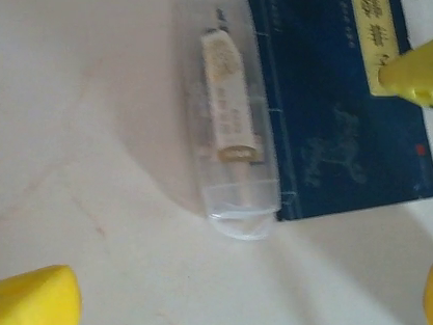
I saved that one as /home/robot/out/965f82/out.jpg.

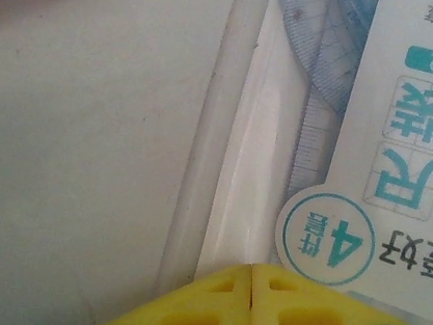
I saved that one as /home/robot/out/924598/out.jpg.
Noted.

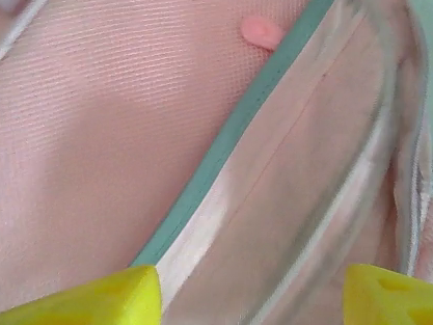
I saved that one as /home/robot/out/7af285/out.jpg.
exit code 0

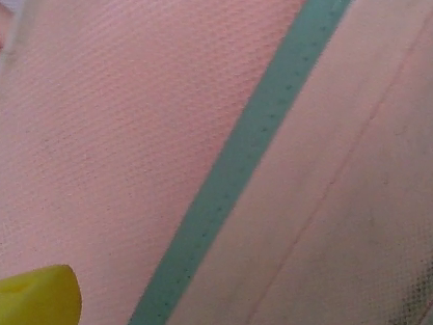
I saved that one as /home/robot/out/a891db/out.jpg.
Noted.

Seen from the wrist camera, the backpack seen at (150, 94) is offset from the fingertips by three centimetres to the left.
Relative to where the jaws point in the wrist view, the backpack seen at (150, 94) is three centimetres up.
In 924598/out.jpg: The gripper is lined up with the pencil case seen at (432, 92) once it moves four centimetres to the right and four centimetres up.
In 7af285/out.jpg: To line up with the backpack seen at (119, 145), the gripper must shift left.
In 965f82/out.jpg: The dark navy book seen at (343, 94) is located nineteen centimetres from the end effector's fingertips.
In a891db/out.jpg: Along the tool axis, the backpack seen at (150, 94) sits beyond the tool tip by four centimetres.
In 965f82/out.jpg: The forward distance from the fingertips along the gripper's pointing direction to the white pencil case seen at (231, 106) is thirteen centimetres.
